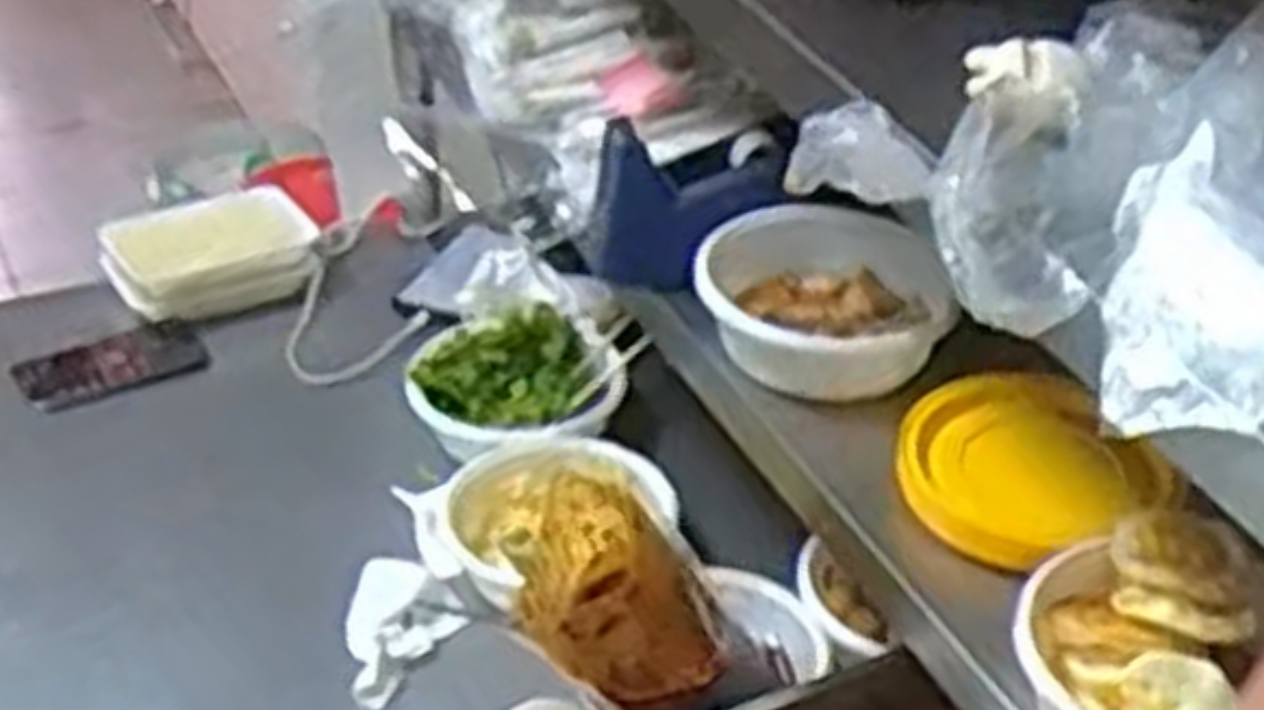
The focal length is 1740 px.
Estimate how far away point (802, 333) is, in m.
1.13
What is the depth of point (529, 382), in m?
1.42
